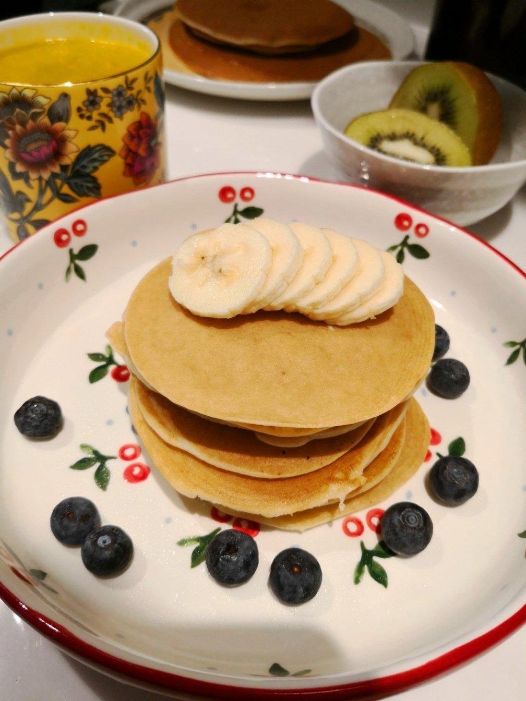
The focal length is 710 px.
[request] What's the depth of the pancake stack at <277, 405> in this frame?
[reply] roughly 20.2 cm
[request] Farther one, the kiwi slice at <409, 137> or the blueberry at <295, 576>?
[reply] the kiwi slice
[request] Please compute the straight-line distance between the spot at <430, 94> and the blueberry at <295, 576>.
[reply] roughly 23.4 cm
[request] Estimate the true distance between the spot at <308, 373> and the pancake stack at <277, 405>.
[reply] roughly 1.5 cm
[request] Need depth of the pancake at <277, 358> from the camera.
[reply] roughly 21.4 cm
